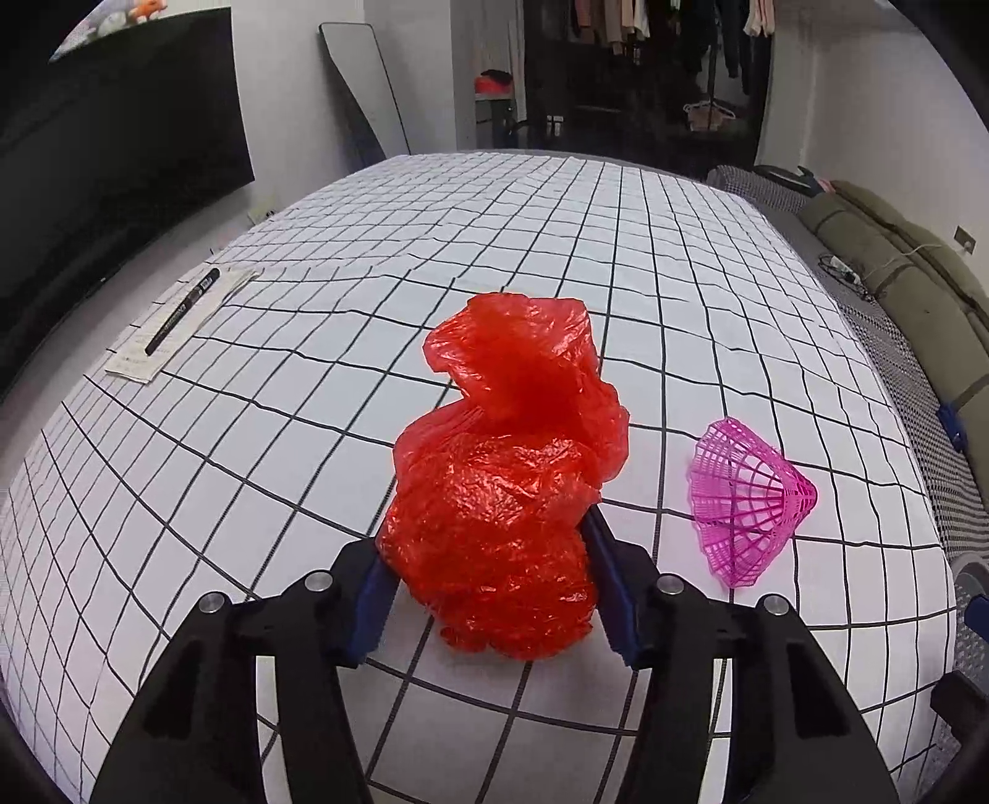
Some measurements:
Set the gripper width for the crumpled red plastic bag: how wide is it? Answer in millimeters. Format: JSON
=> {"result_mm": 56}
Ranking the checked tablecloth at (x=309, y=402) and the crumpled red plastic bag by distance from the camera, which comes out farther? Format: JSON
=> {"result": "checked tablecloth"}
